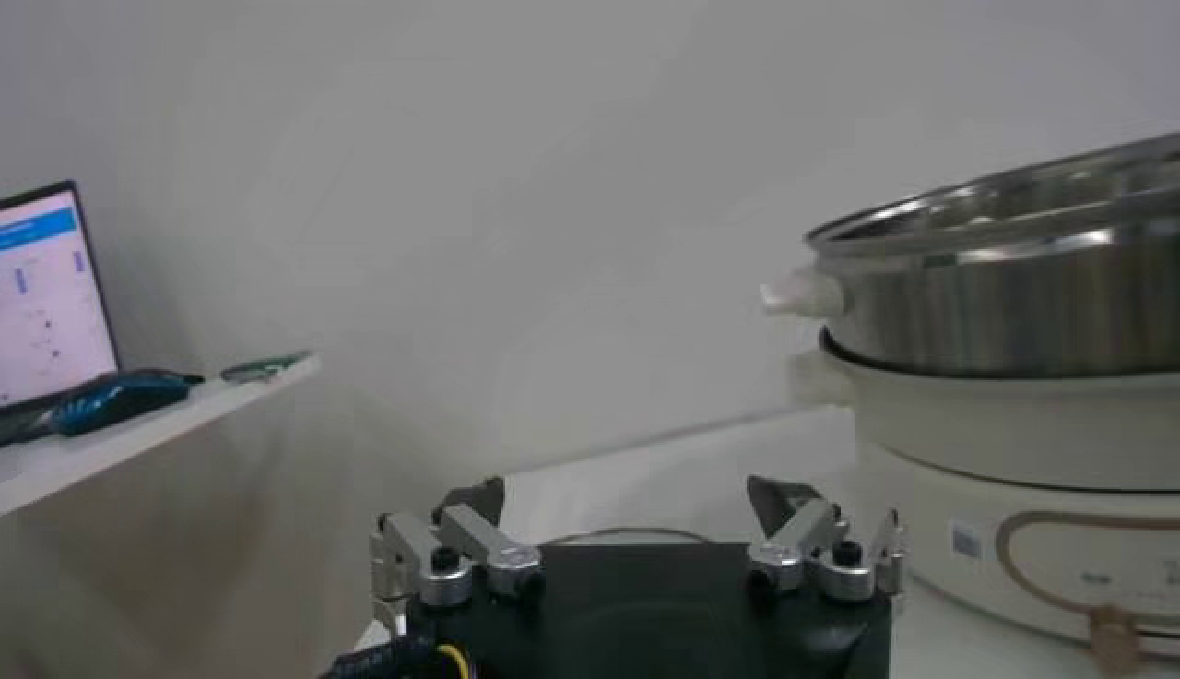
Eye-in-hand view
[request] camera to the smooth cream plastic handle at (808, 296) distance pls
a) 56.5cm
b) 36.8cm
c) 23.9cm
[reply] b
[request] How big is the smooth cream plastic handle at (808, 296) along its longest side?
a) 4.9cm
b) 3.0cm
[reply] a
[request] the depth at the laptop?
a) 70.6cm
b) 103.1cm
[reply] a
